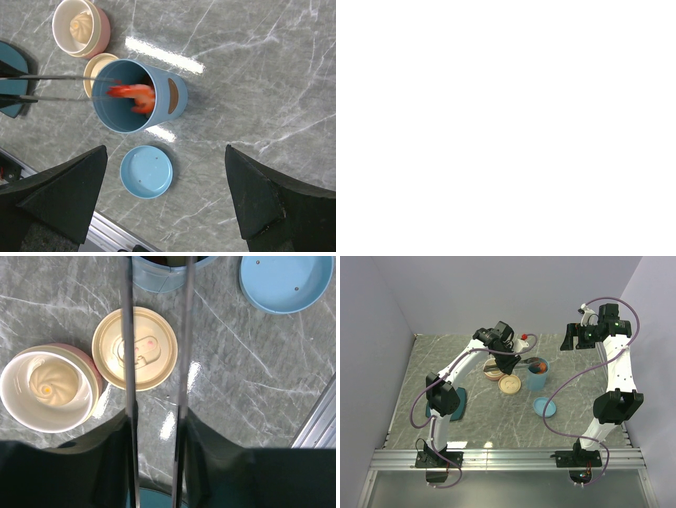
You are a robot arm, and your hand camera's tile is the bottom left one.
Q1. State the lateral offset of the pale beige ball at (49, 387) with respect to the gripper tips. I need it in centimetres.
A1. Left by 14.0 centimetres

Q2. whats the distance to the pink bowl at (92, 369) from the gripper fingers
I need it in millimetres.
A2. Around 155 millimetres

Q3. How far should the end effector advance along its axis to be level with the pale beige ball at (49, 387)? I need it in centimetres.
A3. Around 7.4 centimetres

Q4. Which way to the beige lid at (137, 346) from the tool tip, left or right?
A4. Left

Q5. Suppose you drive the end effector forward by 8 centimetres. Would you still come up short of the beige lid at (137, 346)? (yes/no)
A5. Yes

